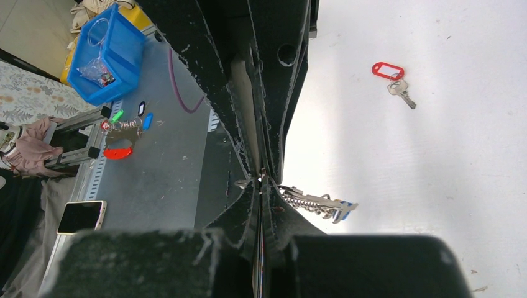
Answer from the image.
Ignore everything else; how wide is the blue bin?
about 24.5 centimetres
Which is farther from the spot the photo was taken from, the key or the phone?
the phone
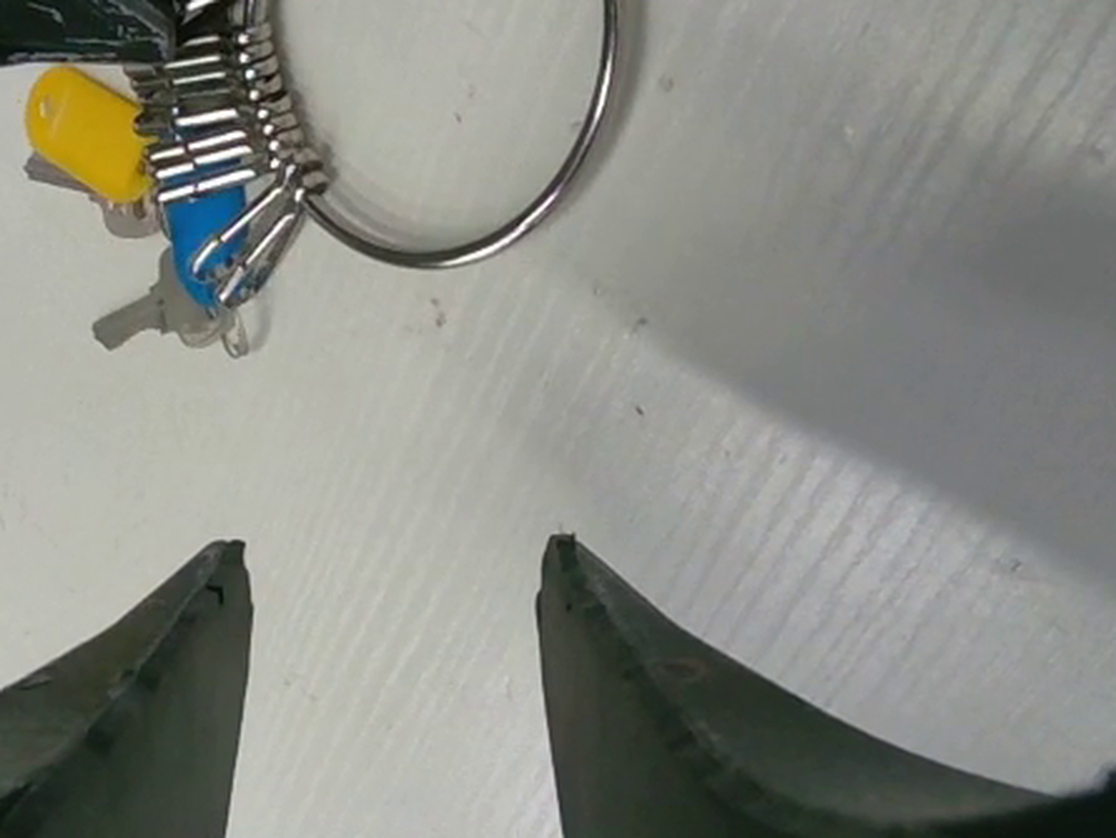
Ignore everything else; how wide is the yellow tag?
about 2.2 centimetres
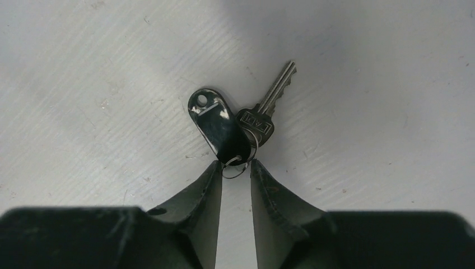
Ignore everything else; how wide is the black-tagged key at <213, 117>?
about 2.1 centimetres
